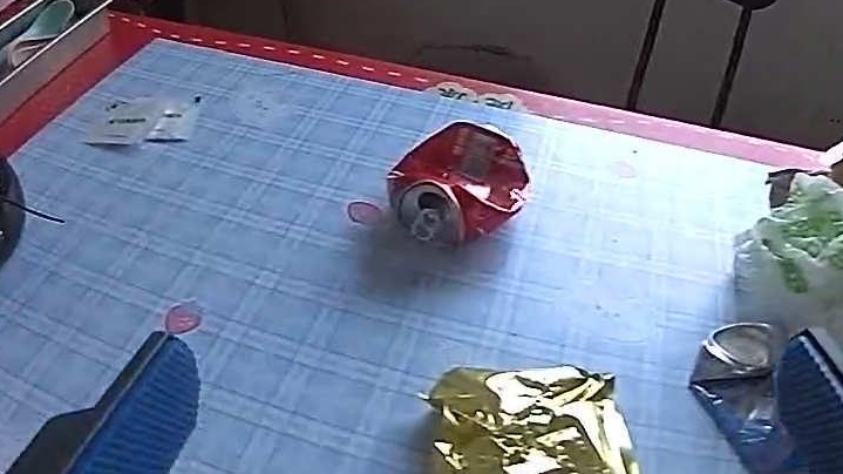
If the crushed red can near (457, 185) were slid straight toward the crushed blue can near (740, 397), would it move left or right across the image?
right
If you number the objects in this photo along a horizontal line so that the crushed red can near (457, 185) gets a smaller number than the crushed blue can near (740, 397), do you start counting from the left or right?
left
